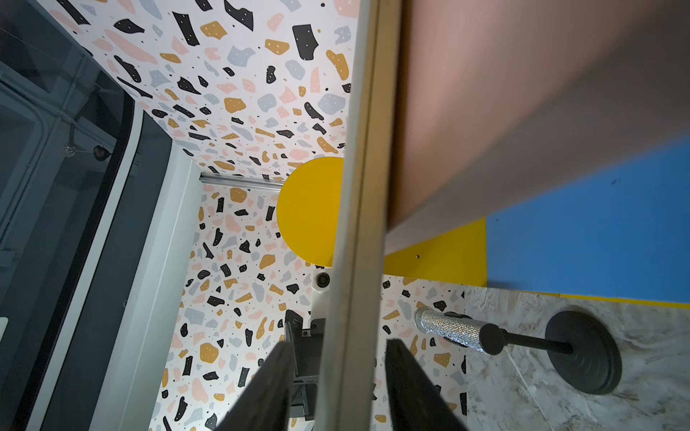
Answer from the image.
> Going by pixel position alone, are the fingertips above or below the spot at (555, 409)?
above
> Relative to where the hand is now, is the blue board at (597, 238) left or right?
right
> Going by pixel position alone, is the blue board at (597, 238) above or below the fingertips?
above
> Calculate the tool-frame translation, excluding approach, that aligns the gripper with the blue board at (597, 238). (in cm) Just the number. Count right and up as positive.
[27.4, -4.9]
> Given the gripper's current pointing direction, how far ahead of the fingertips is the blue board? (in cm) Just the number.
16.0
